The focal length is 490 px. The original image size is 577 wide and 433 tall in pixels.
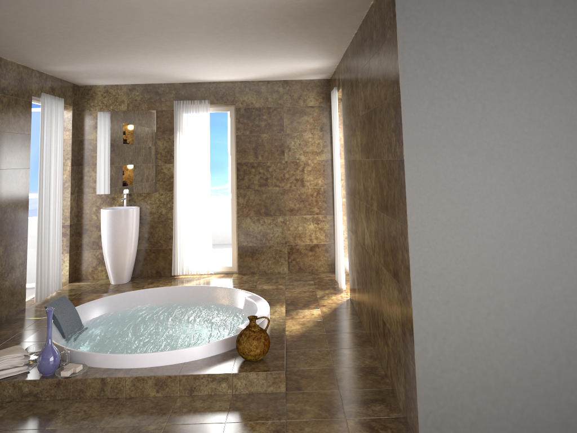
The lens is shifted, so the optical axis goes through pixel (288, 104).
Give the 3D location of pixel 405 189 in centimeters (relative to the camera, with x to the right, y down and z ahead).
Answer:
(62, 45, 258)

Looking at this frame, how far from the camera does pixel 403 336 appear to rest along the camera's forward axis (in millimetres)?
2710

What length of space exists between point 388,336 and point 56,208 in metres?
4.17

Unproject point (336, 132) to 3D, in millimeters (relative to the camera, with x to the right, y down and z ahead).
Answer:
(543, 317, 5555)

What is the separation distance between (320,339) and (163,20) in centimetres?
280

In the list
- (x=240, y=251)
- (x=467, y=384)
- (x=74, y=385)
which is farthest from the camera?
(x=240, y=251)

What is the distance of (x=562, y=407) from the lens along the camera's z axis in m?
2.46

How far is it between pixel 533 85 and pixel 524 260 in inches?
36.3

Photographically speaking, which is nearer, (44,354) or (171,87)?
(44,354)

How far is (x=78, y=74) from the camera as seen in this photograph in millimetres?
5706

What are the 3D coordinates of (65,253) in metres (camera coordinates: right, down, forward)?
(-2.77, 1.85, 6.04)

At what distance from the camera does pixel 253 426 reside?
266 cm

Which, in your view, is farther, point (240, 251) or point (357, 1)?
point (240, 251)

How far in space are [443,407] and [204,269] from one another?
165 inches

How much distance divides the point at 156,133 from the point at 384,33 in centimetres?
420

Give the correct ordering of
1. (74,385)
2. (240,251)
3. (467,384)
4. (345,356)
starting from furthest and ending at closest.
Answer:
(240,251), (345,356), (74,385), (467,384)

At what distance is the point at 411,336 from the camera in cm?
254

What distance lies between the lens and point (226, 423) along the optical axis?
2.69 metres

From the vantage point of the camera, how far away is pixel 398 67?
8.72 feet

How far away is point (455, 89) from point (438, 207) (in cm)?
64

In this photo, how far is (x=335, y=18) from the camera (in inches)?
146

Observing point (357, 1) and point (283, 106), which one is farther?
point (283, 106)

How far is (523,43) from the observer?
8.76ft
